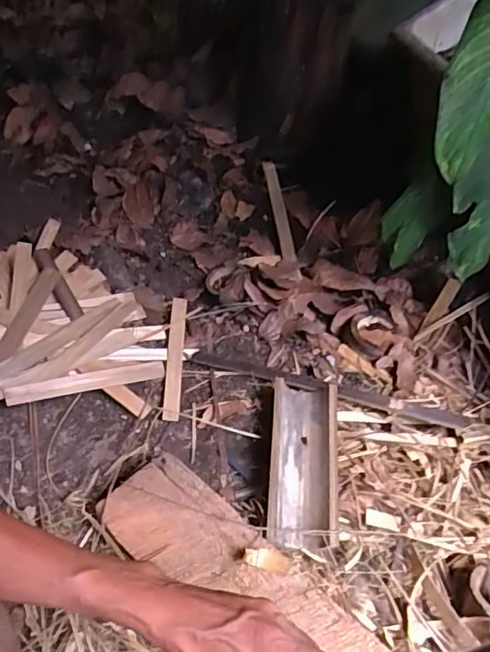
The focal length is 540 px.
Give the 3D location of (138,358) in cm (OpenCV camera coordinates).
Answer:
(-16.4, 5.4, 78.4)

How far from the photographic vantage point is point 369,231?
998 millimetres

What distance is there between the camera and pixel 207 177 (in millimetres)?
1112

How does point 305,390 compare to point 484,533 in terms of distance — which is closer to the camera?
point 484,533

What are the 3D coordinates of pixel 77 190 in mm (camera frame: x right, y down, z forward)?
(-342, -258, 1084)

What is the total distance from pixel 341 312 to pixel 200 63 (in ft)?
2.467

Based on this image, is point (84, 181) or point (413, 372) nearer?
point (413, 372)

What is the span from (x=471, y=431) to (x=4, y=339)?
2.155 feet

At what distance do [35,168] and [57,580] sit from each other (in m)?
0.976

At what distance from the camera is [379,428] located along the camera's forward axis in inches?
30.16

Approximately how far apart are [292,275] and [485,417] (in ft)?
1.184

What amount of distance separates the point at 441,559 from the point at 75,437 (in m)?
0.486

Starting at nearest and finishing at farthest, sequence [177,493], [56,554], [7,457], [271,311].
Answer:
[56,554] → [177,493] → [7,457] → [271,311]

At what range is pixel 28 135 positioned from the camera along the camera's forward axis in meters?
1.190

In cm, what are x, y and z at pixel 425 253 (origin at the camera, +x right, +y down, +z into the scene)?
(27.5, -10.2, 93.7)

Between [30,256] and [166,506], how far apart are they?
48.6 cm

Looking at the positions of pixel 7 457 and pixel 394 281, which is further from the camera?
pixel 394 281

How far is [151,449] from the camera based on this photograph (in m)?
0.700

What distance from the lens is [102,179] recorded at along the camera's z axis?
3.450 feet

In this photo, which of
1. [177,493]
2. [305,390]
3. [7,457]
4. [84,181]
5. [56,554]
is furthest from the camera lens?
[84,181]

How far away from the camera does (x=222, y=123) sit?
49.49 inches

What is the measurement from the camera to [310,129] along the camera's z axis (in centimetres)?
113.5

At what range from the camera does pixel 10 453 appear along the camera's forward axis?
0.682m
